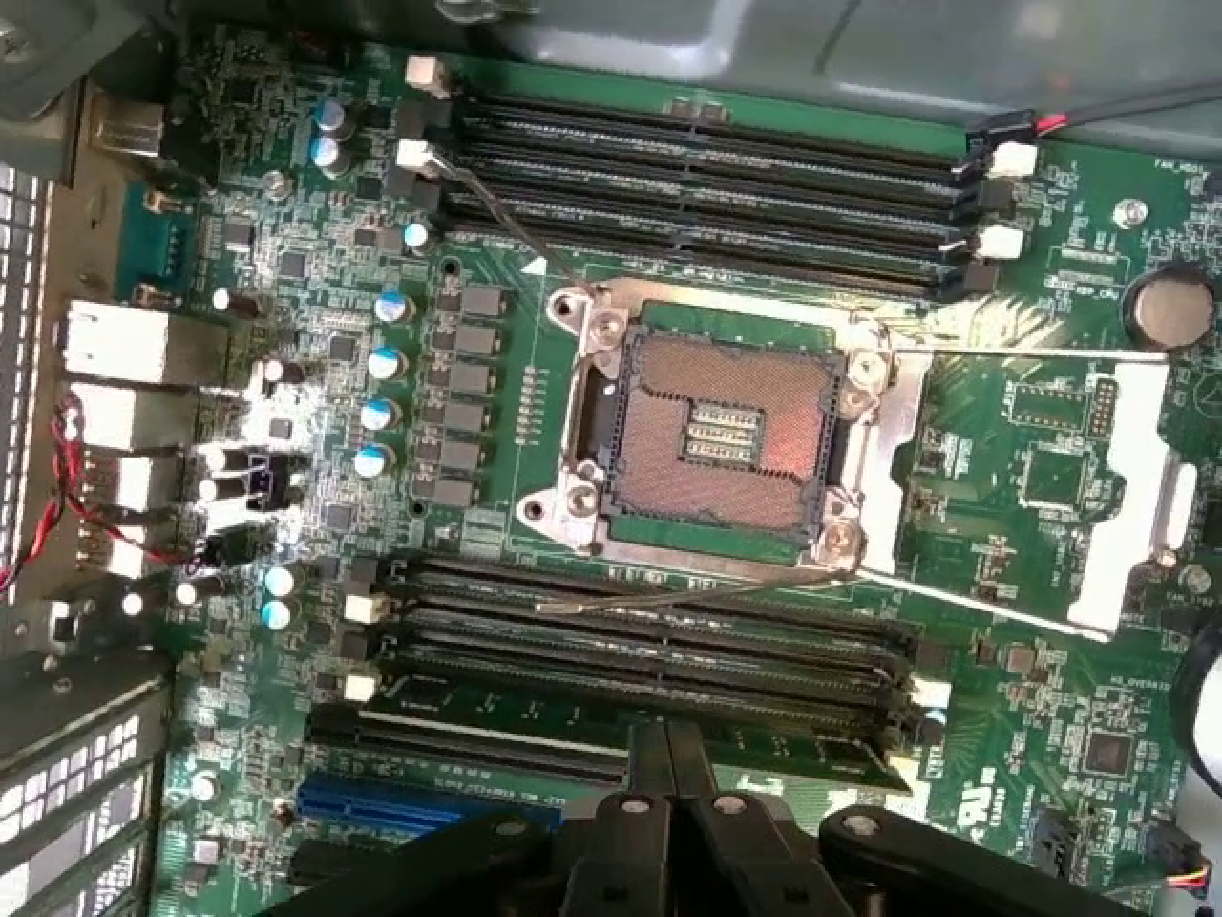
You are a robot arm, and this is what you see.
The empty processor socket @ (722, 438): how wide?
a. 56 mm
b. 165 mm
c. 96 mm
a

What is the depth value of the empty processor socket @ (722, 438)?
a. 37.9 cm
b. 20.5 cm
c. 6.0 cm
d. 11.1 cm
b

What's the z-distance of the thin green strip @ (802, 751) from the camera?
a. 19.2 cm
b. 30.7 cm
a

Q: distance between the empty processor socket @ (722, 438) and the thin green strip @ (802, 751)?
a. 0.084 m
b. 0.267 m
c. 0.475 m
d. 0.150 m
a

